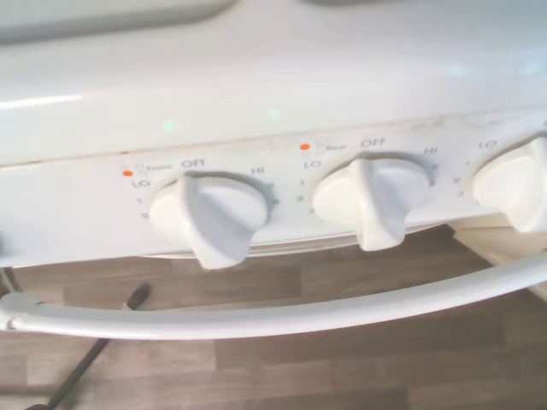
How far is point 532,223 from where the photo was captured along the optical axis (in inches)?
8.57

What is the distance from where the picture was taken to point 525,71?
0.562 ft

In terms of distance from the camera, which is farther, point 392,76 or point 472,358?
point 472,358

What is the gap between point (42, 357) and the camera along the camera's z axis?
3.620 feet

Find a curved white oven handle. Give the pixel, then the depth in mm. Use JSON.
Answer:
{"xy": [282, 312], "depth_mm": 311}

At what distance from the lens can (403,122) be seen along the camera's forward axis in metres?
0.189

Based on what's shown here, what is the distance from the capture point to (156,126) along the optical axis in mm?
178

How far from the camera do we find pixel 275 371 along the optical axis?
109.4 centimetres

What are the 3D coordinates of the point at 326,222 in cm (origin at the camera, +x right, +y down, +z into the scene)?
(2.3, 0.7, 24.9)

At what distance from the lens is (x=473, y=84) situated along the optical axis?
6.83 inches

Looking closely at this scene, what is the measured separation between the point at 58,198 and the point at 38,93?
58mm

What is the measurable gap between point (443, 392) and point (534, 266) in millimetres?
882

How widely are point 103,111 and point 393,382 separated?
3.448ft

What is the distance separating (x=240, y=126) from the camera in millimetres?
180

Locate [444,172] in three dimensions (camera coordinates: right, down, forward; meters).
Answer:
(0.070, -0.015, 0.221)

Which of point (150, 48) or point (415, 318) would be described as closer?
point (150, 48)

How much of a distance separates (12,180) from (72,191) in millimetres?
22
